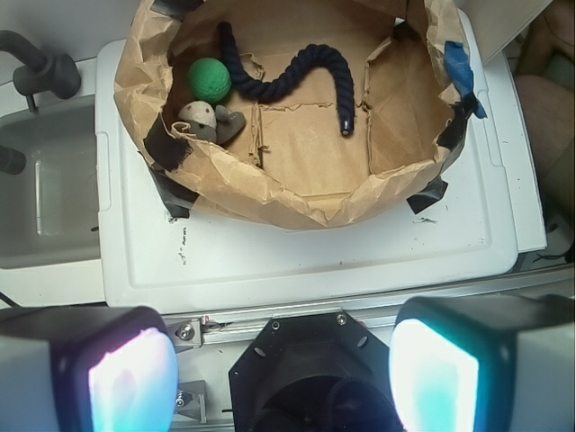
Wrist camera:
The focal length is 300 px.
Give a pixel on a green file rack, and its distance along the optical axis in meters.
I can't spot any green file rack.
Find a white lid and give the pixel.
x=297, y=252
